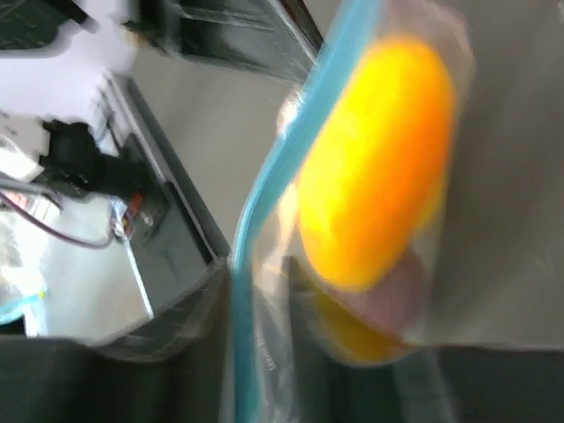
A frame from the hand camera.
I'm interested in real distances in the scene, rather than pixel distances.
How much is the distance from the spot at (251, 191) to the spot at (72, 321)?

0.50 m.

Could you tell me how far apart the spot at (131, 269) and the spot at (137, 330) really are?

0.52 m.

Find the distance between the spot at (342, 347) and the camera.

0.07 m.

